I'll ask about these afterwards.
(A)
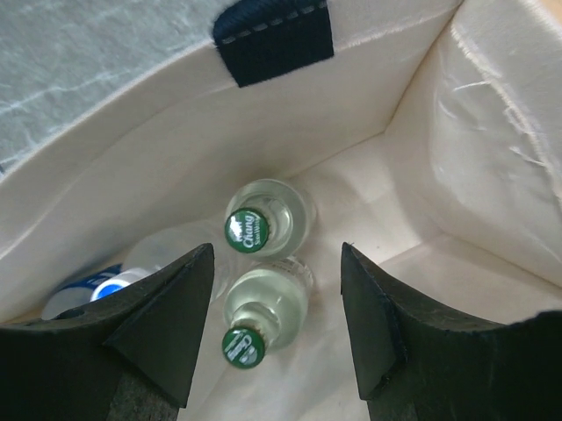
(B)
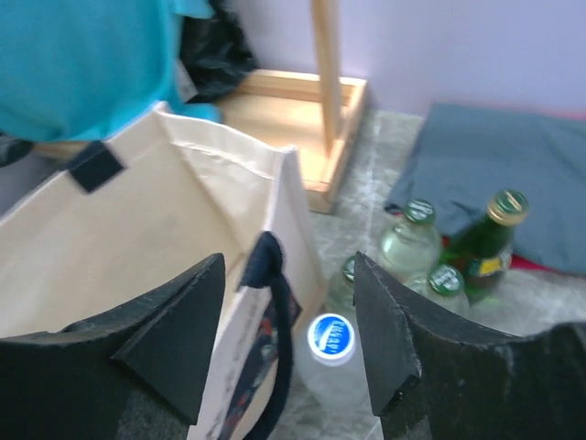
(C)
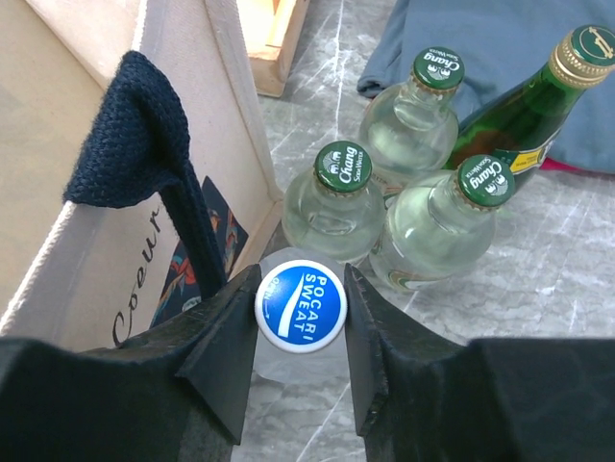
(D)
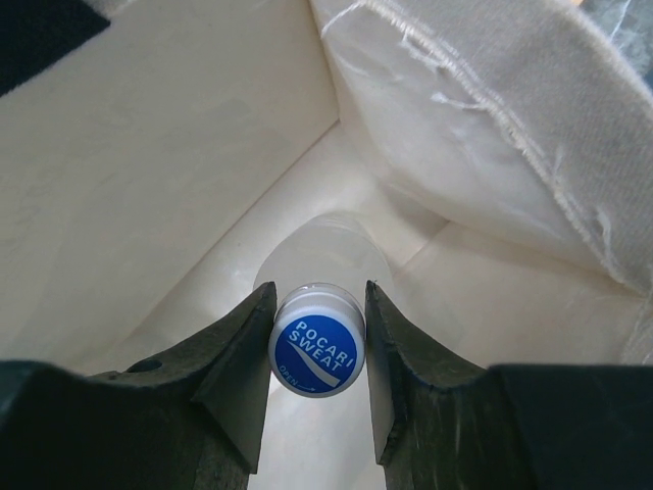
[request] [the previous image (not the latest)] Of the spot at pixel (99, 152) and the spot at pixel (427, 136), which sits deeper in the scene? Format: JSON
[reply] {"result": "spot at pixel (427, 136)"}
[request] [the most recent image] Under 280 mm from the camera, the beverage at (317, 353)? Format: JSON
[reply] {"result": true}
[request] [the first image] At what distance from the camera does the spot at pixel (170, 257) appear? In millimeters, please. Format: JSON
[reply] {"result_mm": 217}
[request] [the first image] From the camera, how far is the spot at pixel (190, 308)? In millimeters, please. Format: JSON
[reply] {"result_mm": 114}
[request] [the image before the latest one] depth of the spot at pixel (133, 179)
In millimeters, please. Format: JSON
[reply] {"result_mm": 83}
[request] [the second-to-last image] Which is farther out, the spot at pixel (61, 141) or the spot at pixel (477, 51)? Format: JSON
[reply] {"result": "spot at pixel (477, 51)"}
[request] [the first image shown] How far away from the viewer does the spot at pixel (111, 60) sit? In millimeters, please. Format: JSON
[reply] {"result_mm": 387}
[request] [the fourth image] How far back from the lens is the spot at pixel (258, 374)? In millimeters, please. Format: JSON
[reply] {"result_mm": 111}
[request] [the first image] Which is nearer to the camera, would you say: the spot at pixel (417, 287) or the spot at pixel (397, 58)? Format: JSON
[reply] {"result": "spot at pixel (397, 58)"}
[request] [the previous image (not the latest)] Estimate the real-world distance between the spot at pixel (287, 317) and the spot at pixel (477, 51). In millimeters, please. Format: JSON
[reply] {"result_mm": 324}
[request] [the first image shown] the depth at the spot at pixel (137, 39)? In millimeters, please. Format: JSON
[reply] {"result_mm": 381}
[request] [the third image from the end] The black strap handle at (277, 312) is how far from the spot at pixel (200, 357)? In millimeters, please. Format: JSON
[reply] {"result_mm": 139}
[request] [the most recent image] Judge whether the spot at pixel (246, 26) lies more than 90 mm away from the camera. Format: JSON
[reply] {"result": true}
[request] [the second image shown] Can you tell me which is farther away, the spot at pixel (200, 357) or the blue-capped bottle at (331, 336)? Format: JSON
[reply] {"result": "blue-capped bottle at (331, 336)"}
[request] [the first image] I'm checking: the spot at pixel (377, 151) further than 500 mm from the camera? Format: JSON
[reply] {"result": false}
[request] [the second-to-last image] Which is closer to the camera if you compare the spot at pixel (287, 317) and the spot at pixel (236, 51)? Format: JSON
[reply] {"result": "spot at pixel (287, 317)"}
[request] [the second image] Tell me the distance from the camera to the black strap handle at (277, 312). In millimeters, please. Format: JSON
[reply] {"result_mm": 253}
